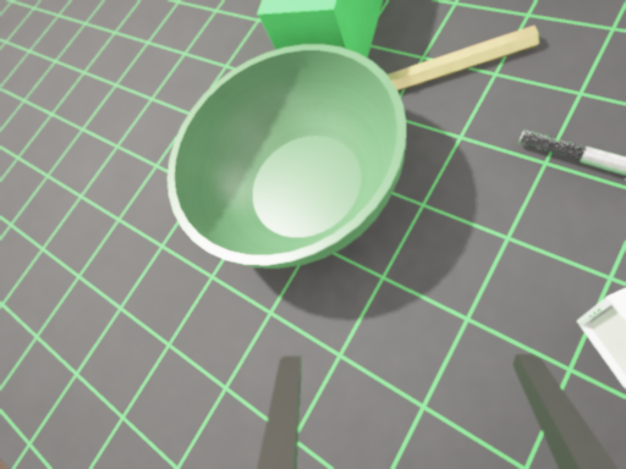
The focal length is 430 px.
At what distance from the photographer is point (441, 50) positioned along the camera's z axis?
201 millimetres

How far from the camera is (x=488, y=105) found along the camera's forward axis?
0.183 meters

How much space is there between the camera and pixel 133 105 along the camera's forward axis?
253 millimetres

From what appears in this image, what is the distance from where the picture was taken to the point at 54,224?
0.236m

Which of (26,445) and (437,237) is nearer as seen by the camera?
(437,237)

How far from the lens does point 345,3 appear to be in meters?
0.176

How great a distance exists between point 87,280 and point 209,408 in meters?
0.095

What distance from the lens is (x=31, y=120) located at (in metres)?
0.278

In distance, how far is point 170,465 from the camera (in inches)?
6.57

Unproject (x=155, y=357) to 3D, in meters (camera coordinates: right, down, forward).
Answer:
(-0.068, 0.053, 0.186)

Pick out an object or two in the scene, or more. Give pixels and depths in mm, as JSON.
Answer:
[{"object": "bowl", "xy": [289, 156], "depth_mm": 200}, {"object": "bolt", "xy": [576, 152], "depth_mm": 158}]

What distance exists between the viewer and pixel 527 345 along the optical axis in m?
0.145

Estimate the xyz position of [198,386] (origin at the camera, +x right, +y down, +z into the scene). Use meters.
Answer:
(-0.047, 0.062, 0.175)

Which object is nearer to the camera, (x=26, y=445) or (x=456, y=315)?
(x=456, y=315)

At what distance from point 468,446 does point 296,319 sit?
7.5 cm

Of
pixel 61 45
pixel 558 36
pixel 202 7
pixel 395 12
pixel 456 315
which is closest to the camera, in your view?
pixel 456 315

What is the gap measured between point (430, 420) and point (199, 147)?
141mm

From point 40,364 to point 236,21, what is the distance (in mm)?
210
